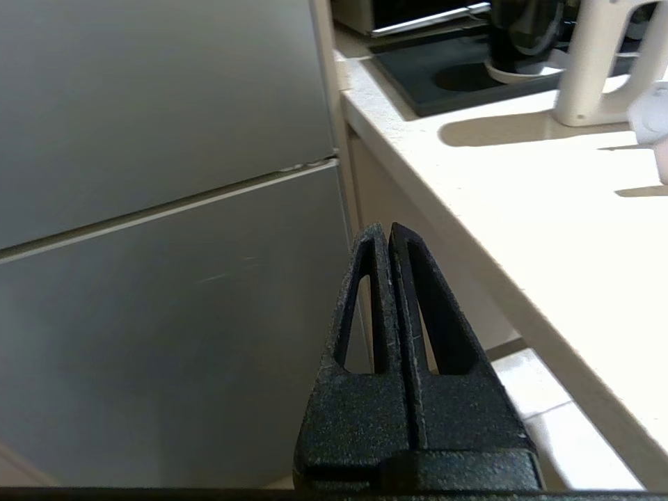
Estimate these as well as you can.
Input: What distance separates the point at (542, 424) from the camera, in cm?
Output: ~110 cm
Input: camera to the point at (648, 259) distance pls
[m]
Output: ~0.32 m
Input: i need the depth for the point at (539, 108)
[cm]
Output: ~52 cm
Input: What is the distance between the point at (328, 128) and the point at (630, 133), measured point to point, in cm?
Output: ~34 cm
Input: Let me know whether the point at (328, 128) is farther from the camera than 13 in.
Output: yes
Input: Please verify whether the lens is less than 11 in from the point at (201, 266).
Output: no
